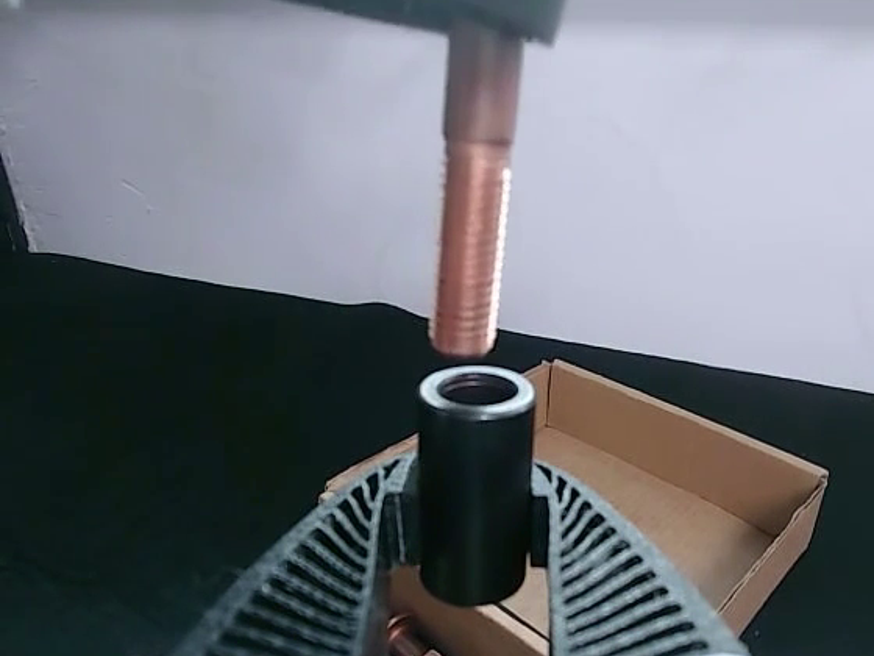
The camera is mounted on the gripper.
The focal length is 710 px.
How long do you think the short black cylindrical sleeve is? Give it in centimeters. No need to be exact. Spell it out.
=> four centimetres
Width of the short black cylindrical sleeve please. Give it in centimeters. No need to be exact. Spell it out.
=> two centimetres
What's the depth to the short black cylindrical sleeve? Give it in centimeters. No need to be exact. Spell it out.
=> eleven centimetres
